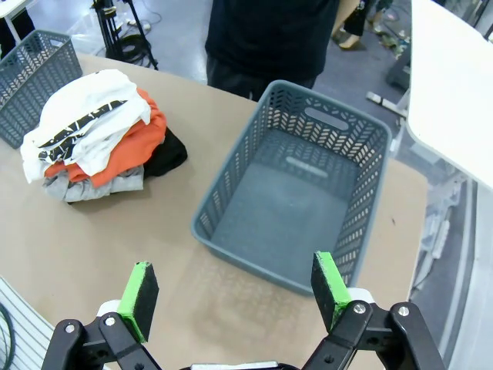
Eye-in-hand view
what depth is the grey basket at pixel x=293, y=193 at
1. 24.6 centimetres
2. 50.2 centimetres
-> 2
Determine the physical width of the grey basket at pixel x=293, y=193.
1. 40.5 centimetres
2. 12.1 centimetres
3. 6.6 centimetres
4. 22.1 centimetres
-> 4
